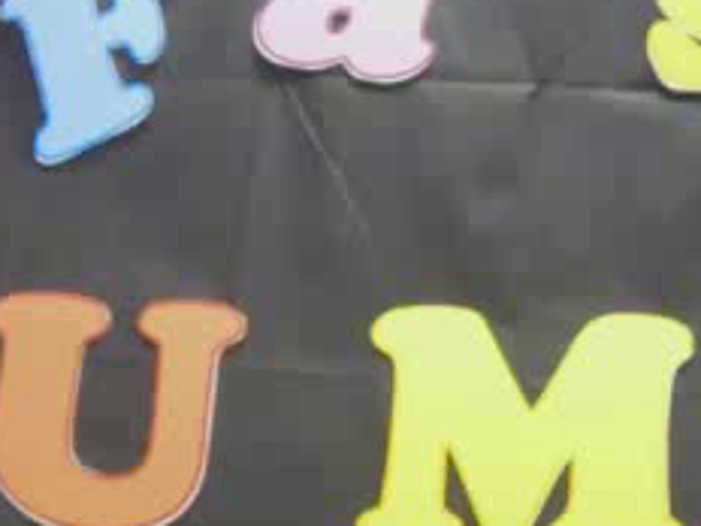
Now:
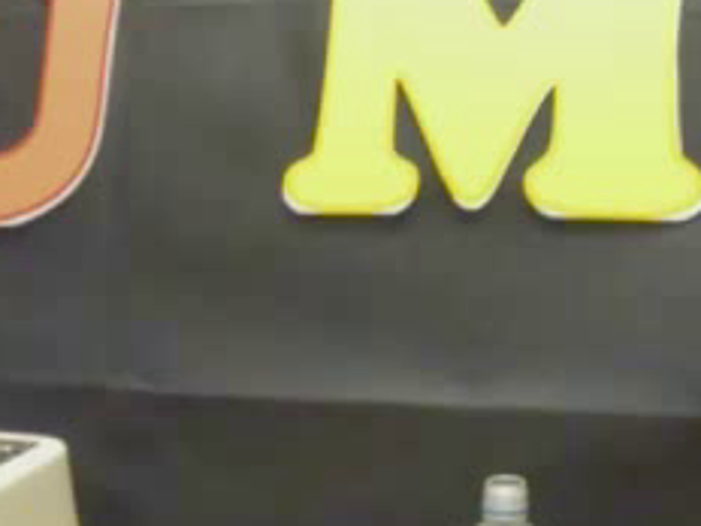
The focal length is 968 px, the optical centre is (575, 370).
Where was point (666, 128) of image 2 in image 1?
[657, 493]
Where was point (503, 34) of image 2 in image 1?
[530, 415]
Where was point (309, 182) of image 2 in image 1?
out of view
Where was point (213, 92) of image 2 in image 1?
[297, 445]
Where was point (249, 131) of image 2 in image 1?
[327, 481]
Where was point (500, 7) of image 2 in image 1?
[528, 391]
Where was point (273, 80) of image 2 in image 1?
[346, 440]
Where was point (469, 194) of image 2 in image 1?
out of view
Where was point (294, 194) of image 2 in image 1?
out of view
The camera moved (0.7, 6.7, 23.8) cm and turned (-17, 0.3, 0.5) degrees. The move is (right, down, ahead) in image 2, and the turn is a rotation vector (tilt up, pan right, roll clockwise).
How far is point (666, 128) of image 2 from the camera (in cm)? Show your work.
Same point in image 1: (657, 493)
Lens distortion: too large to triangulate
Estimated depth ≈ 82.5 cm
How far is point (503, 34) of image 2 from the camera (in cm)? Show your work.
Same point in image 1: (530, 415)
Lens distortion: too large to triangulate
Estimated depth ≈ 82.5 cm
